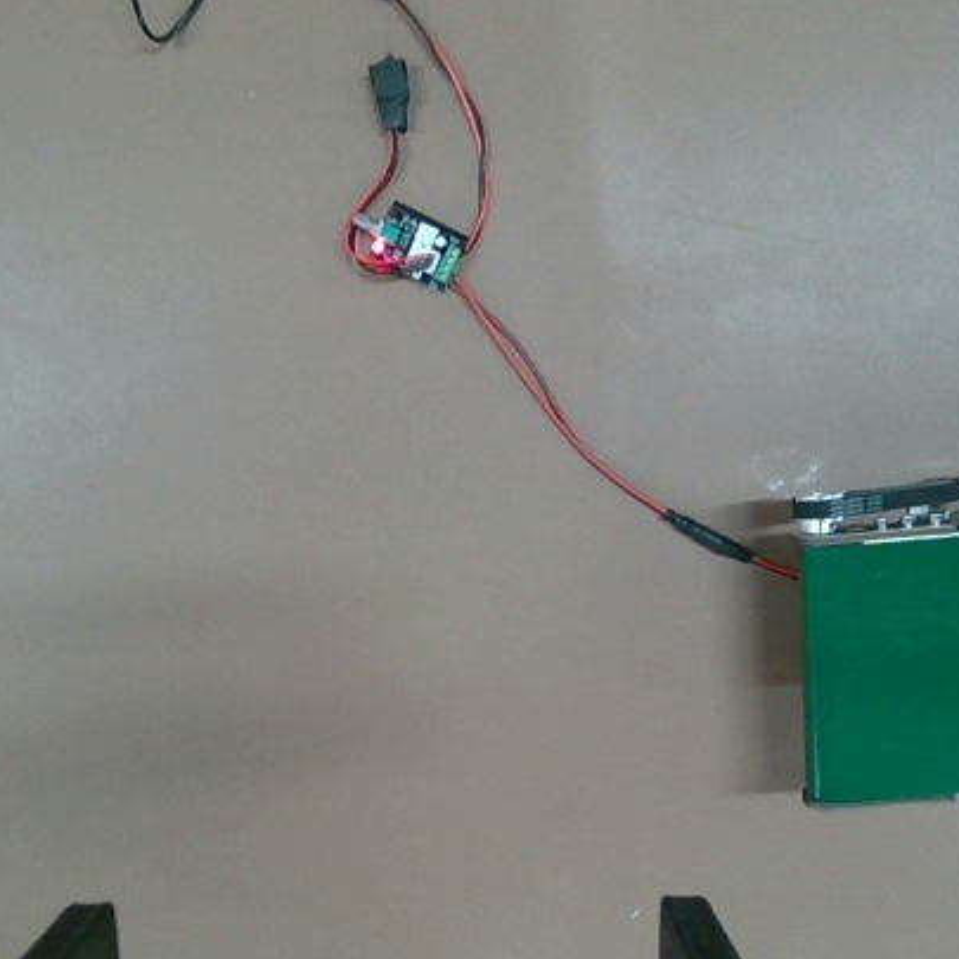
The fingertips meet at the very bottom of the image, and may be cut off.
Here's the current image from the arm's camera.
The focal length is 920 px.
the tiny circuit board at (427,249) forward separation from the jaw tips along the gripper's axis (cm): 38.9
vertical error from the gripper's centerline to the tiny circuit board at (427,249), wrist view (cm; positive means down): -21.8
